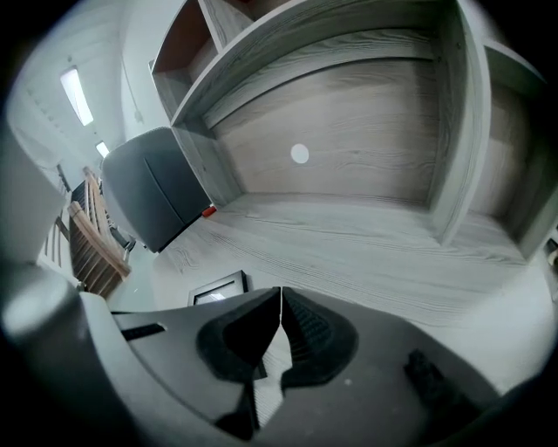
estimated depth of point 397,260:
0.15 metres
point 271,147 distance to camera:
0.33 metres
distance point 271,147 to point 200,135:
0.27 metres
